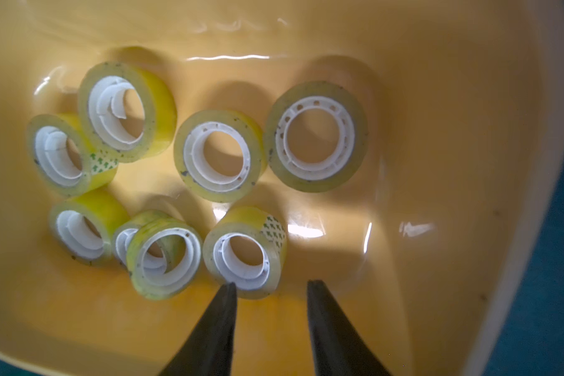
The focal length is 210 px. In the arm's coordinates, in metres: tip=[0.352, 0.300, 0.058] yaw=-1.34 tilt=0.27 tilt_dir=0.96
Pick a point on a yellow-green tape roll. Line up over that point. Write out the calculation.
Yellow-green tape roll: at (247, 222)
Spot straight below the gripper: (272, 277)
Offset right in the picture ≈ -0.014 m
Offset up in the picture ≈ 0.026 m
Picture right, in the arm's axes = (cos(yaw), sin(yaw)) = (cos(-1.34), sin(-1.34)) = (0.229, -0.973)
Picture up, in the arm's axes = (-sin(yaw), cos(yaw)) = (0.973, 0.229)
Move = offset right * picture right + offset up * picture up = -0.014 * (0.229, -0.973) + 0.026 * (0.973, 0.229) = (0.022, 0.020) m
New position = tip + move = (0.352, 0.300) + (0.022, 0.020) = (0.374, 0.320) m
Distance to move = sqrt(0.022^2 + 0.020^2) = 0.030 m
Lined up before moving (within 0.02 m)? 0.030 >= 0.02, so no
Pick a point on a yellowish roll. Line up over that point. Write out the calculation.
Yellowish roll: at (51, 129)
Spot straight below the gripper: (272, 277)
Offset right in the picture ≈ -0.129 m
Offset up in the picture ≈ 0.069 m
Picture right, in the arm's axes = (cos(yaw), sin(yaw)) = (cos(-1.34), sin(-1.34)) = (0.229, -0.973)
Picture up, in the arm's axes = (-sin(yaw), cos(yaw)) = (0.973, 0.229)
Move = offset right * picture right + offset up * picture up = -0.129 * (0.229, -0.973) + 0.069 * (0.973, 0.229) = (0.038, 0.141) m
New position = tip + move = (0.352, 0.300) + (0.038, 0.141) = (0.390, 0.441) m
Distance to move = sqrt(0.038^2 + 0.141^2) = 0.146 m
Lined up before moving (within 0.02 m)? 0.146 >= 0.02, so no
